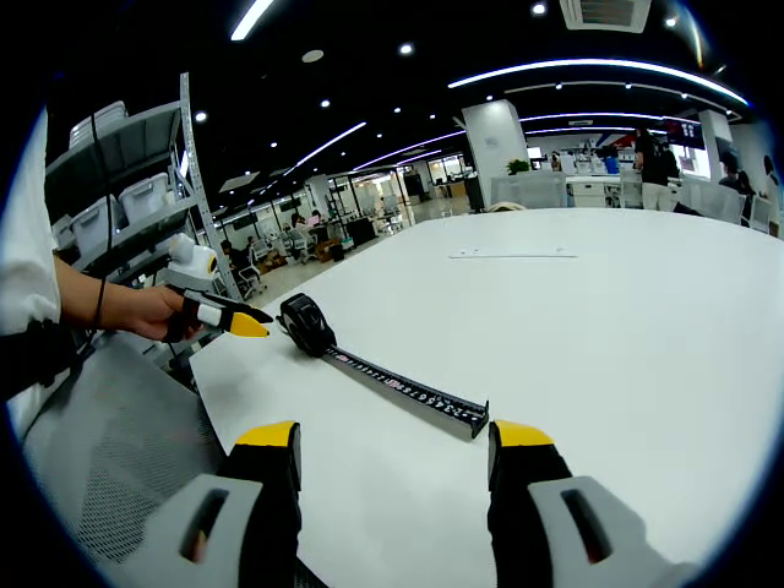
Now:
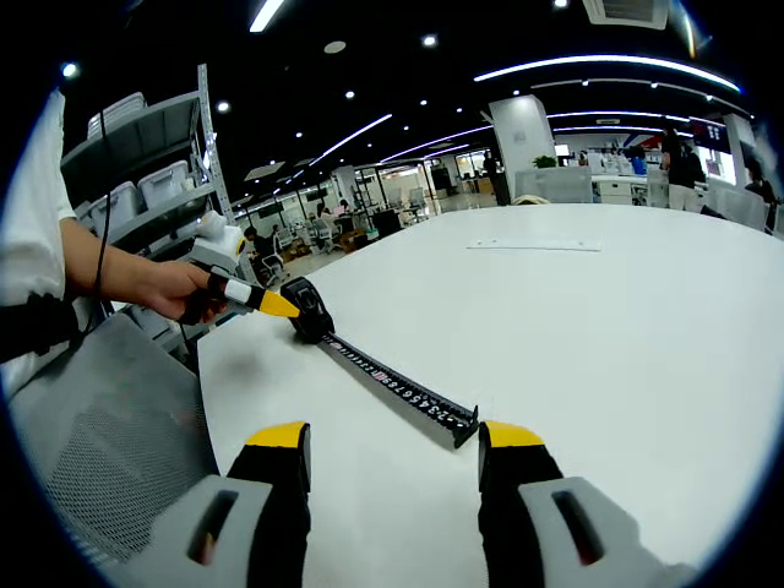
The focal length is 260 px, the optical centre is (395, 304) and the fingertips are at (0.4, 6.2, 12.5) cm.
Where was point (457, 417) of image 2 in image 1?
[471, 411]
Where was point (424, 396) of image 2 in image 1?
[438, 397]
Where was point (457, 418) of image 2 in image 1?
[471, 413]
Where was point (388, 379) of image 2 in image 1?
[401, 385]
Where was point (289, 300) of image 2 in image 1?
[288, 317]
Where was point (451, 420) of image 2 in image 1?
[466, 415]
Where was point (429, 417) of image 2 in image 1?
[446, 414]
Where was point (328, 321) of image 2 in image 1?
[331, 335]
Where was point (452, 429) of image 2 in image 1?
[469, 422]
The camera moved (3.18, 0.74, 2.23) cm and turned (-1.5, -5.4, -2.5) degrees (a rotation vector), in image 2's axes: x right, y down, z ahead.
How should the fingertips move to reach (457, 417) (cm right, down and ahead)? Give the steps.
Match in image 1: (471, 411)
Lens distortion: small
Corrected for the turn = (471, 411) rotated by (1.5, 5.4, 2.5) degrees = (493, 410)
Shift in x = 493 - 457 = 36 px
Pixels from centre = 493 - 395 = 98 px
Depth = (focal length · move right - pixels from centre · move ahead) / shift = (260 · 3.18 - 98 · 2.23) / 36 = (826.8 - 218.54) / 36 = 608.26 / 36 = 16.9 cm
Right of the camera ≈ 4.4 cm
Down from the camera ≈ 8.0 cm
From the fingertips = (right, down, depth) - fingertips = (4.4, 8.0, 16.9) - (0.4, 6.2, 12.5) = (4.0, 1.8, 4.4) cm
Would the fingertips close on that exact spot? no
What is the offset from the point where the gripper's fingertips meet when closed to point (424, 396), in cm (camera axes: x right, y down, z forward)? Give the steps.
Match in image 1: (438, 397)
Lens distortion: small
Corrected for the turn = (438, 397) rotated by (1.5, 5.4, 2.5) degrees = (459, 393)
Shift in x = 459 - 424 = 35 px
Pixels from centre = 459 - 395 = 64 px
Depth = (focal length · move right - pixels from centre · move ahead) / shift = (260 · 3.18 - 64 · 2.23) / 35 = (826.8 - 142.72) / 35 = 684.08 / 35 = 19.5 cm
Right of the camera ≈ 2.3 cm
Down from the camera ≈ 7.2 cm
From the fingertips = (right, down, depth) - fingertips = (2.3, 7.2, 19.5) - (0.4, 6.2, 12.5) = (1.9, 1.0, 7.0) cm
Would the fingertips close on that exact spot? no
